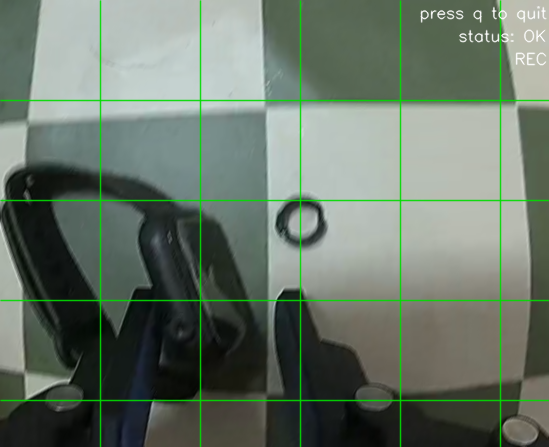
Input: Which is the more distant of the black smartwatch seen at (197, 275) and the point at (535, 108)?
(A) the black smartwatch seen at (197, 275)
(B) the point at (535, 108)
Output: (B)
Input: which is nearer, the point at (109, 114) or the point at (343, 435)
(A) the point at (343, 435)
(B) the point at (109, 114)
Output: (A)
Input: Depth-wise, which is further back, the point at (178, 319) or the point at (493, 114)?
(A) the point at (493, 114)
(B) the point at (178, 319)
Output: (A)
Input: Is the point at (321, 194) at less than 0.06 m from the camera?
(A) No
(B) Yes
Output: (A)
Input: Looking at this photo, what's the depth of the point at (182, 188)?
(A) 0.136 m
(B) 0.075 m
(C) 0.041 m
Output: (A)
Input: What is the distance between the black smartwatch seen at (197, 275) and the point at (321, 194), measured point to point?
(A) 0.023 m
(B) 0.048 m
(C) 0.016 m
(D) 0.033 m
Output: (B)
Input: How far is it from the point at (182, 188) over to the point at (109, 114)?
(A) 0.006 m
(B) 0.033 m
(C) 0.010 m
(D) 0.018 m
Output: (B)
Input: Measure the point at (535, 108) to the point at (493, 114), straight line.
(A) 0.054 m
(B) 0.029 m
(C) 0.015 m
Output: (C)
